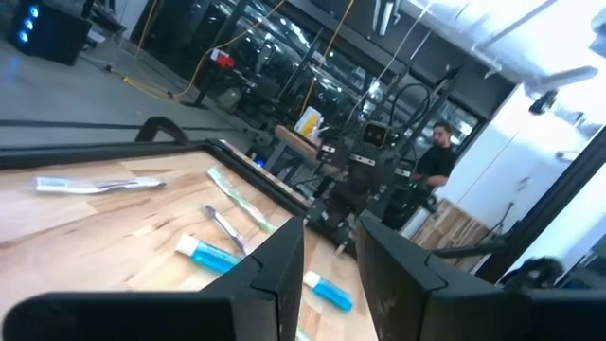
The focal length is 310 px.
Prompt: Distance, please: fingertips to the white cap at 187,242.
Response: ~13 inches

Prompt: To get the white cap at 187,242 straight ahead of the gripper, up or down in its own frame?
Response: down

